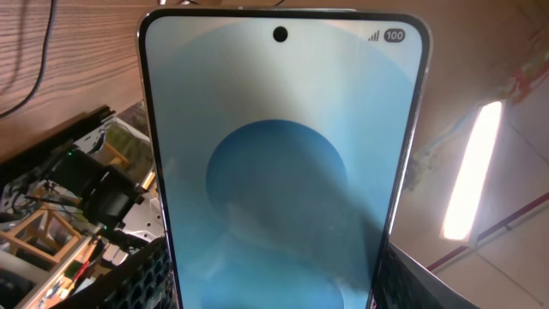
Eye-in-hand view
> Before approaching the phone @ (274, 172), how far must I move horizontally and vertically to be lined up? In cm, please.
Right: 0.1 centimeters, up: 3.4 centimeters
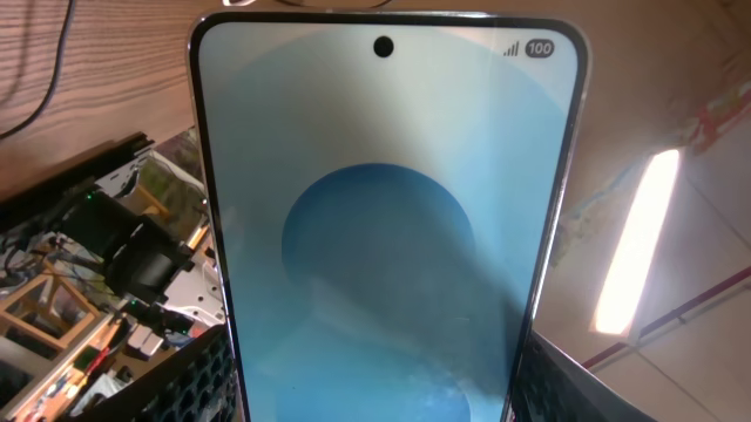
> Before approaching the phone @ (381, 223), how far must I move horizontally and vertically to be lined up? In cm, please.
Right: 0.2 centimeters, up: 3.6 centimeters
